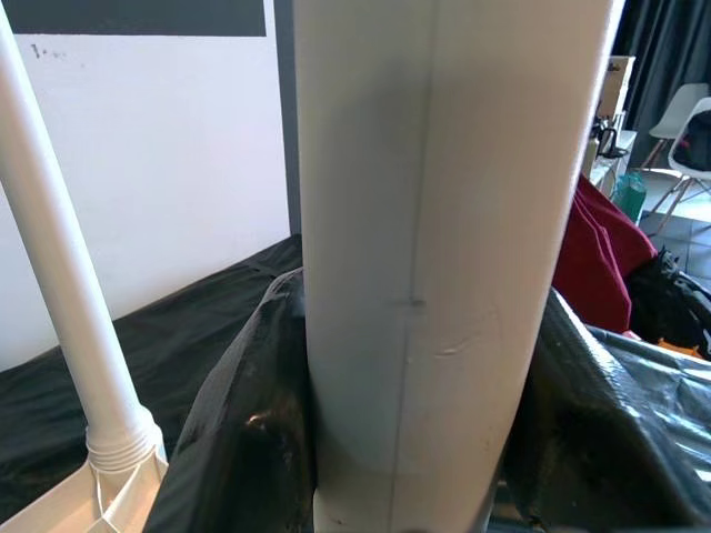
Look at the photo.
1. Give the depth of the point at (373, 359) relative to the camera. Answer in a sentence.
The point at (373, 359) appears at a camera distance of 0.057 metres.
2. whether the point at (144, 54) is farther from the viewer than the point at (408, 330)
yes
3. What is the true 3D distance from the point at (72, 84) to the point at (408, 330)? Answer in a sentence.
The actual distance between the point at (72, 84) and the point at (408, 330) is close to 0.638 metres.
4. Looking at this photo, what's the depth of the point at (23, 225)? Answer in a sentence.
Along the camera's viewing axis, the point at (23, 225) is 0.286 metres out.
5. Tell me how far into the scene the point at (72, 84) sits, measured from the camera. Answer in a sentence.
The point at (72, 84) sits 0.534 metres from the camera.
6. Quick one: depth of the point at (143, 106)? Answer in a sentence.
The point at (143, 106) sits 0.615 metres from the camera.
